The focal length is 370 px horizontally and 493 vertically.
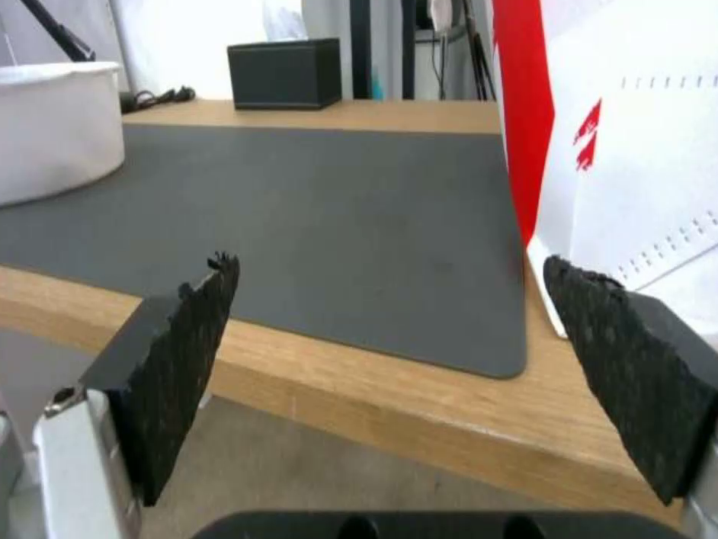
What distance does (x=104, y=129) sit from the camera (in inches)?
17.38

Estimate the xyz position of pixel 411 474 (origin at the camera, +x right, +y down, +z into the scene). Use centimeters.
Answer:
(16.3, 47.1, 113.7)

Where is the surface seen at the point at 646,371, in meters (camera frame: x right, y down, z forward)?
(0.065, 0.017, 0.083)

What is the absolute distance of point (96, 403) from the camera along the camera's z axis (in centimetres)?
7.1

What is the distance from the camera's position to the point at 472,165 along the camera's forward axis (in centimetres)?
41.8

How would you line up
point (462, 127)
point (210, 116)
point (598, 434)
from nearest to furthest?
point (598, 434), point (462, 127), point (210, 116)

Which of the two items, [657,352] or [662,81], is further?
[662,81]

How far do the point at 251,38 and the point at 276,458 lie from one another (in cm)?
93.9

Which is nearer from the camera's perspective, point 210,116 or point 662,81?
point 662,81

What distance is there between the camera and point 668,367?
0.253ft

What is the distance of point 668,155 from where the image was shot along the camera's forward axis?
0.157 m

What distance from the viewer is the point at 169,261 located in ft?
0.922

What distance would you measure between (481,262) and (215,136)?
466 mm

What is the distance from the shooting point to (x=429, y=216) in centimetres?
31.8

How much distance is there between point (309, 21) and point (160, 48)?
40.8cm

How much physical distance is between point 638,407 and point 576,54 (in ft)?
0.433

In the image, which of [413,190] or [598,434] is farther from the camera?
[413,190]

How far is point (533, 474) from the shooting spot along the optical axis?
0.152m

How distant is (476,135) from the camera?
51.6cm

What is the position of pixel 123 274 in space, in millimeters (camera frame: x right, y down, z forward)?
(-170, 3, 269)

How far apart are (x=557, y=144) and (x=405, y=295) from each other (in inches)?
4.06

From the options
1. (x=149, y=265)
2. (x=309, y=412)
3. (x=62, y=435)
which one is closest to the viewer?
(x=62, y=435)

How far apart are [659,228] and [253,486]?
1239mm
